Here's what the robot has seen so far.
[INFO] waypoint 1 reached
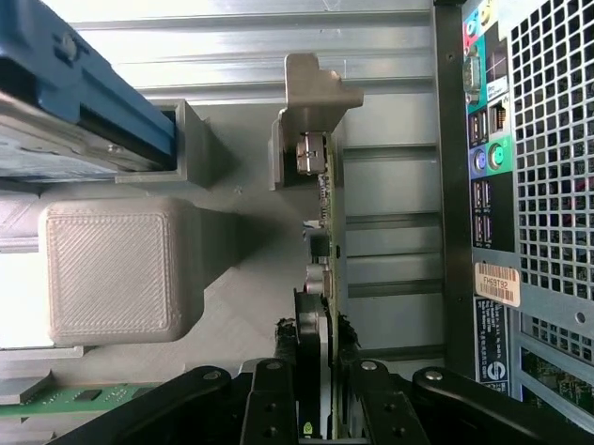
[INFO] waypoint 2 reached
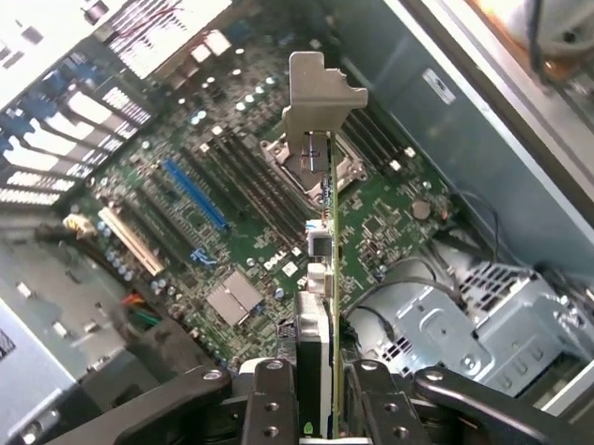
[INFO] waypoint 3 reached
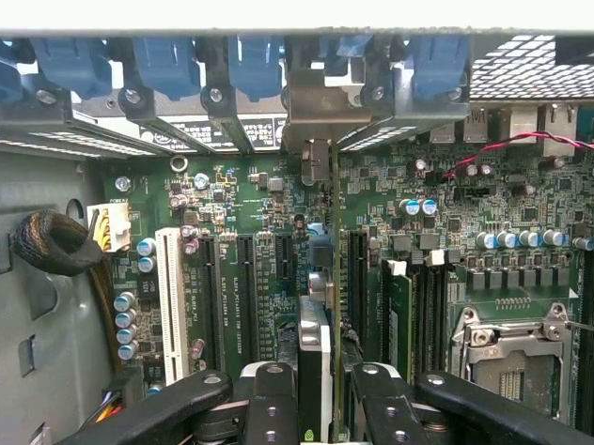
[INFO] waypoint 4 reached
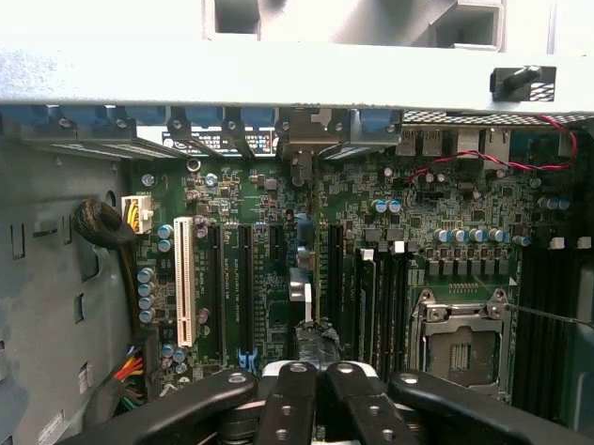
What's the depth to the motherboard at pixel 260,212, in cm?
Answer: Depth: 26.0 cm.
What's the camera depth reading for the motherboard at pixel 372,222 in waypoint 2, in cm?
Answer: I'd estimate 40.1 cm.
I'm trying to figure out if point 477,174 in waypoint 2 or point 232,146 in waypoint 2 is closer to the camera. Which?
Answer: Point 477,174 in waypoint 2 is in front.
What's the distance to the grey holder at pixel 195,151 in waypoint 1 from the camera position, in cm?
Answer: Roughly 18.6 cm.
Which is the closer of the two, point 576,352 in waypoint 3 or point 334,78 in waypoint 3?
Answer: The closer one is point 334,78 in waypoint 3.
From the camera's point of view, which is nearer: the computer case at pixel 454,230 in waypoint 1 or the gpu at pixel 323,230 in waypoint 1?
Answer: Closer: the gpu
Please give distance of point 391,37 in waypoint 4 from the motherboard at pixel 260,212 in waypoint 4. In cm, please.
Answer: roughly 15.9 cm
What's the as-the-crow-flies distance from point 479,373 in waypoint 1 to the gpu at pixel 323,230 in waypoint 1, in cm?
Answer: The distance is about 13.6 cm.
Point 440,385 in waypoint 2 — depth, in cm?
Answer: It's roughly 9.5 cm from the lens.
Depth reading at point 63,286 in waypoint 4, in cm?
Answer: 18.4 cm.
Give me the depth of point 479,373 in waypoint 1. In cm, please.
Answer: It's roughly 20.5 cm from the lens.
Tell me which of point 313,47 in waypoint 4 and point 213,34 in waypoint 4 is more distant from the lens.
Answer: Farther: point 213,34 in waypoint 4
